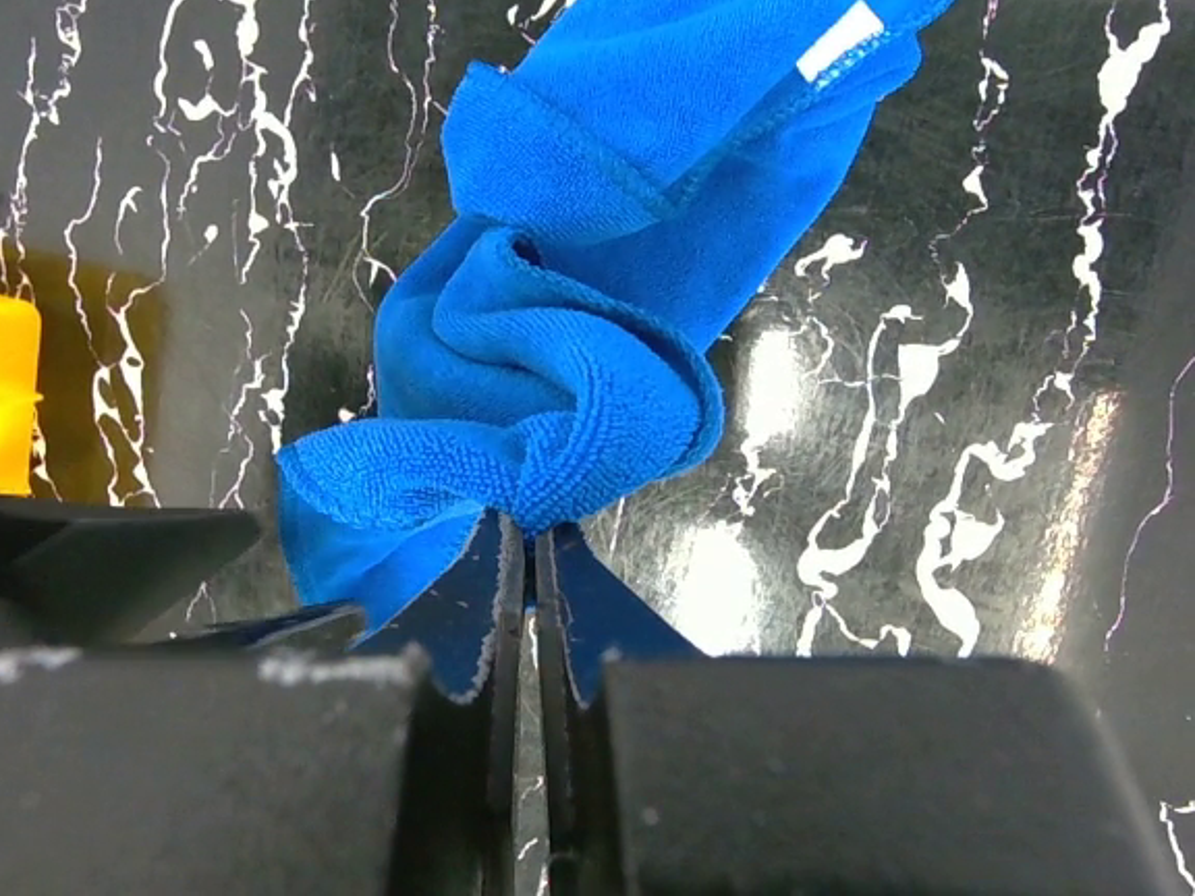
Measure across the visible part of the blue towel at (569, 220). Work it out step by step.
True span ≈ 9.4 cm
Endpoints: (445, 154), (739, 311)
Span in the image = √((739 − 445)² + (311 − 154)²) = 333 px
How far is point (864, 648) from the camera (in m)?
0.29
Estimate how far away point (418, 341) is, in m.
0.20
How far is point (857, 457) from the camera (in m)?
0.28
